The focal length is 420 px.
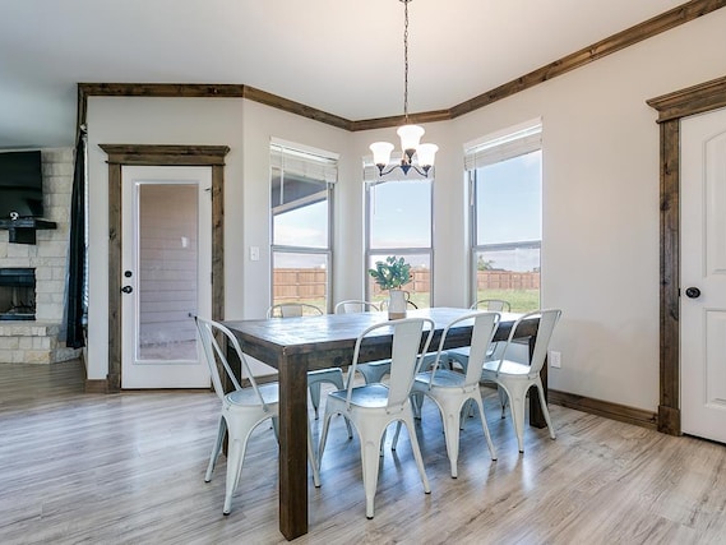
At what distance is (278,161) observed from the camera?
13.0ft

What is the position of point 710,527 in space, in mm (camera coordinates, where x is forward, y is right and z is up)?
(1686, 1393, -1024)

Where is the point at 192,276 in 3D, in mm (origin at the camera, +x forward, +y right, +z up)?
(3689, -1492, -34)

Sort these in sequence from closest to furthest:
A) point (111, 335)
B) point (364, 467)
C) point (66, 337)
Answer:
point (364, 467), point (111, 335), point (66, 337)

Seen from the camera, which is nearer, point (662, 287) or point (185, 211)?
point (662, 287)

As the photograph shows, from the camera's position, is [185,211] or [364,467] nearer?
[364,467]

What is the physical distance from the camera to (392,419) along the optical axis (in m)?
1.89

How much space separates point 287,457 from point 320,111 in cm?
341

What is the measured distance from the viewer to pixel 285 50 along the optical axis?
306 cm

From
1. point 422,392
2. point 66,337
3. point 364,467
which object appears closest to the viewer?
point 364,467

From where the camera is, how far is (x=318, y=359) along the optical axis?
1782 millimetres

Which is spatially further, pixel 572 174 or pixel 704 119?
pixel 572 174

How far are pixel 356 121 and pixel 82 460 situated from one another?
3655mm

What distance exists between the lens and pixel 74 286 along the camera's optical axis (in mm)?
4424

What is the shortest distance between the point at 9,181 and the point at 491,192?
222 inches

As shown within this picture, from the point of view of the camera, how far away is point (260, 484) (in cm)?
205

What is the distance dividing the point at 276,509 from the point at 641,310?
8.31 feet

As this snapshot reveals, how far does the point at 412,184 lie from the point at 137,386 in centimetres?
320

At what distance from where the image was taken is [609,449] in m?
2.40

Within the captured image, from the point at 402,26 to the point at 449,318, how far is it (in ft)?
6.31

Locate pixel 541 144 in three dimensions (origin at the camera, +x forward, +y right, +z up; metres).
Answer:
(3.36, 1.43, 1.02)

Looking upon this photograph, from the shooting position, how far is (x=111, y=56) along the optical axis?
3.14 m

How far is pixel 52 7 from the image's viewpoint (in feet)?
8.37
